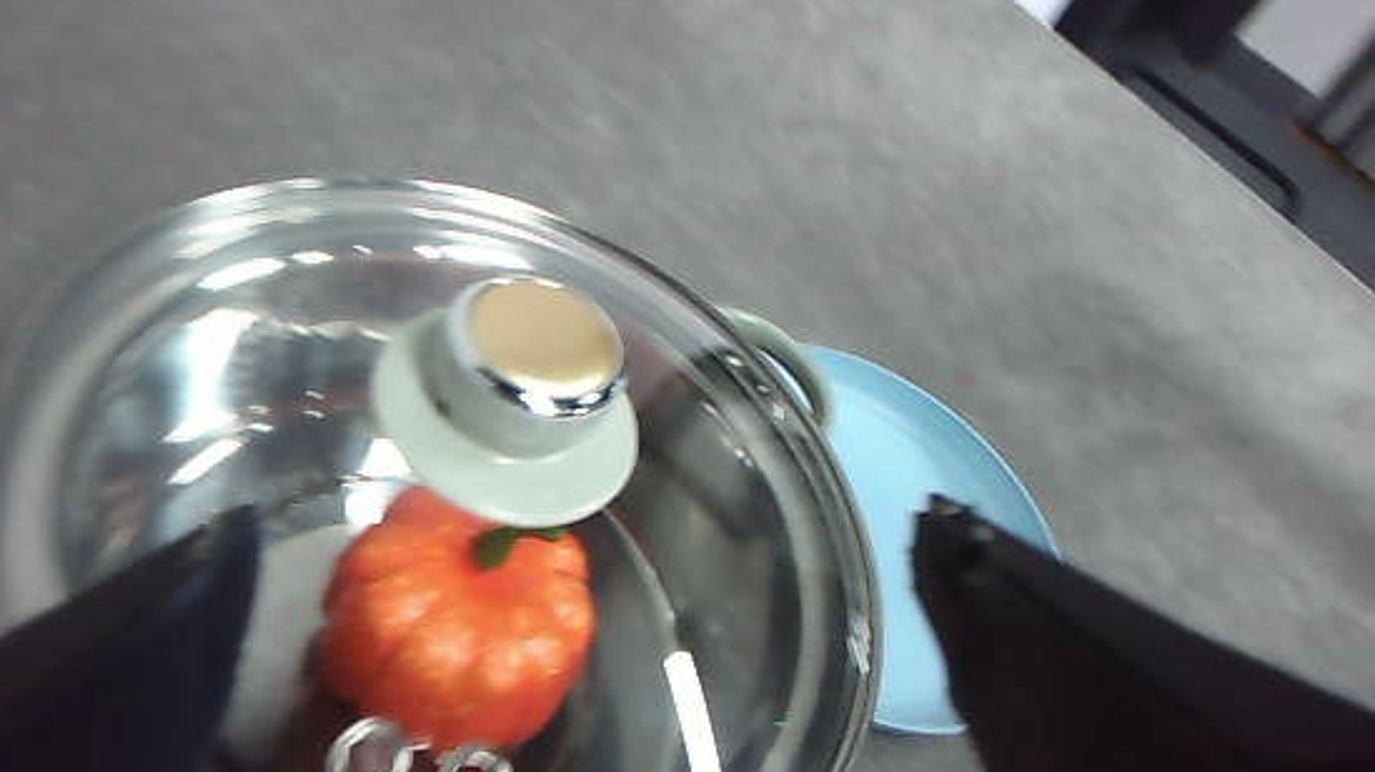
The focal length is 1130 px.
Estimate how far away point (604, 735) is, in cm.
37.4
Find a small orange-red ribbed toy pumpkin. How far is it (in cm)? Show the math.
Position in the image: (457, 622)
Edge pixels: (330, 591), (582, 667)
Size in the image = √((582 − 330)² + (667 − 591)²) = 263 px
True size ≈ 7.8 cm
Depth = focal length × true size ÷ size in the image = 1130 × 7.8 ÷ 263 = 33.5 cm
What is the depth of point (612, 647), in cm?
39.7
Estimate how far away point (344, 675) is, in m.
0.33
